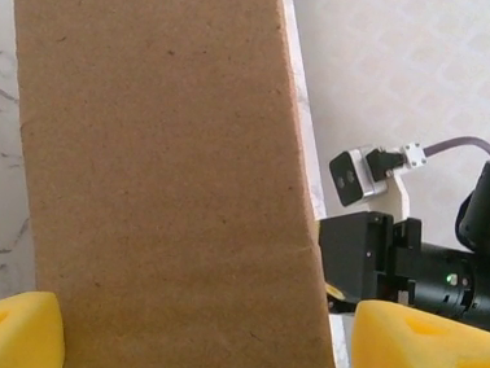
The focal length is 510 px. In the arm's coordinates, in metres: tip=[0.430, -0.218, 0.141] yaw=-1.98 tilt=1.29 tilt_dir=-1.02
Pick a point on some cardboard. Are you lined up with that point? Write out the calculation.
Cardboard: pixel (178, 258)
Spot straight below the gripper: (209, 324)
Gap right in the image ~ -0.011 m
Gap up in the image ~ 0.010 m
Image right, in the arm's axes = (cos(yaw), sin(yaw)) = (cos(-1.98), sin(-1.98)) = (-0.398, -0.917)
Image up, in the arm's axes = (-sin(yaw), cos(yaw)) = (0.917, -0.398)
Move = gap right * image right + gap up * image up = -0.011 * (-0.398, -0.917) + 0.010 * (0.917, -0.398) = (0.014, 0.006) m
New position = tip + move = (0.430, -0.218) + (0.014, 0.006) = (0.444, -0.212) m
Distance to move = sqrt(0.014**2 + 0.006**2) = 0.015 m
Lined up (within 0.02 m)? 0.015 < 0.02, so yes
